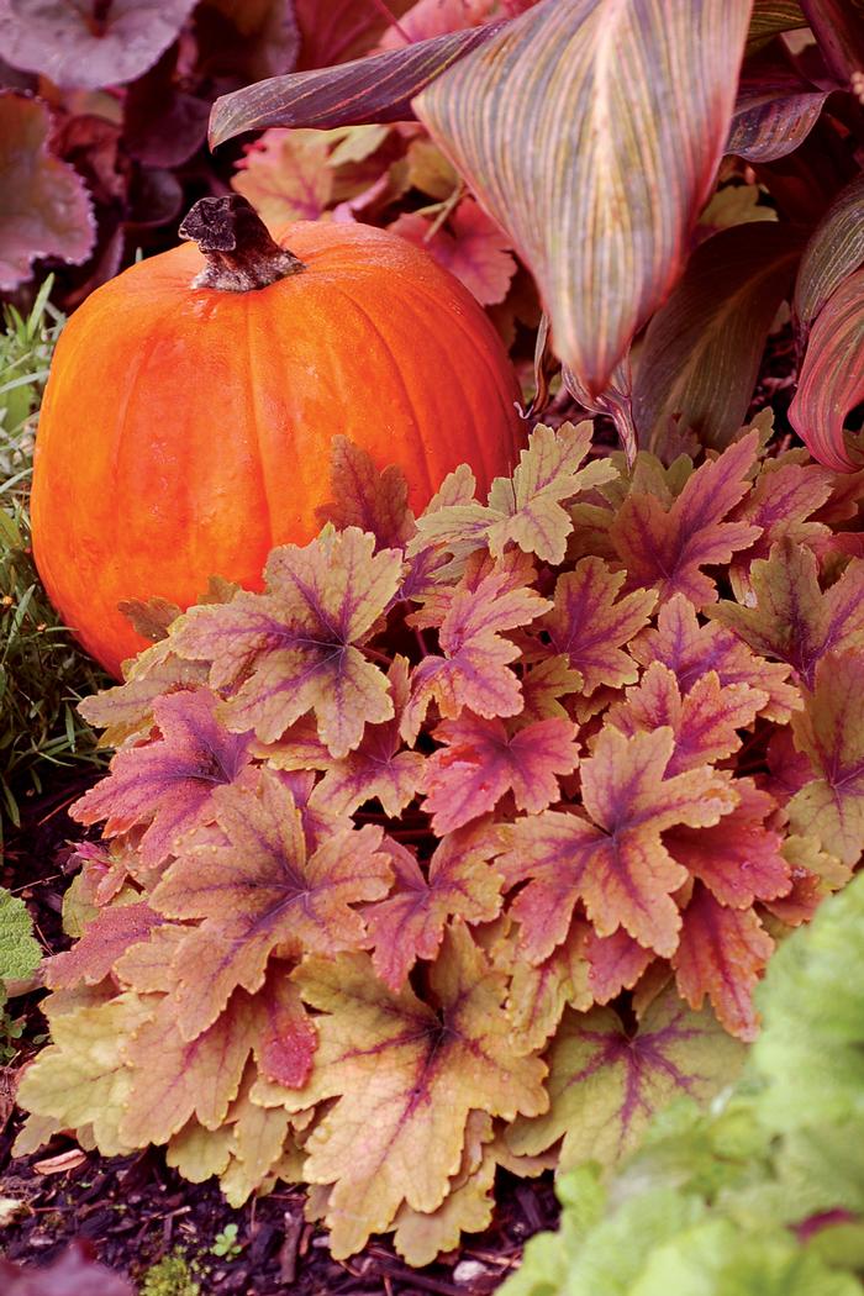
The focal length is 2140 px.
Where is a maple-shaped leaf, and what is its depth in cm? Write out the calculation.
Position in the image: (402, 1084)
Edge pixels: (336, 1258), (463, 928)
Size in pixels = √((463 − 336)² + (1258 − 928)²) = 354 px
Physical size ≈ 13.5 cm
Depth = focal length × physical size ÷ size in pixels = 2140 × 13.5 ÷ 354 = 81.6 cm
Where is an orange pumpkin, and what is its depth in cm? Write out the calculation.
Position in the image: (249, 406)
Edge pixels: (35, 526), (463, 289)
Size in pixels = √((463 − 35)² + (526 − 289)²) = 489 px
Physical size ≈ 23.5 cm
Depth = focal length × physical size ÷ size in pixels = 2140 × 23.5 ÷ 489 = 102.8 cm
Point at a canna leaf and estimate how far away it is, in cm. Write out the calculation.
Position in the image: (344, 88)
Edge pixels: (210, 127), (498, 29)
Size in pixels = √((498 − 210)² + (127 − 29)²) = 304 px
Physical size ≈ 14.2 cm
Depth = focal length × physical size ÷ size in pixels = 2140 × 14.2 ÷ 304 = 100.0 cm
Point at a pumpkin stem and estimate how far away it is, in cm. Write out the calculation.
Position in the image: (236, 247)
Edge pixels: (190, 209), (277, 280)
Size in pixels = √((277 − 190)² + (280 − 209)²) = 112 px
Physical size ≈ 5.4 cm
Depth = focal length × physical size ÷ size in pixels = 2140 × 5.4 ÷ 112 = 103.2 cm
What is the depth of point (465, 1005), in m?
0.831
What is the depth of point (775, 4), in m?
1.062
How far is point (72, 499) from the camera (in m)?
1.049
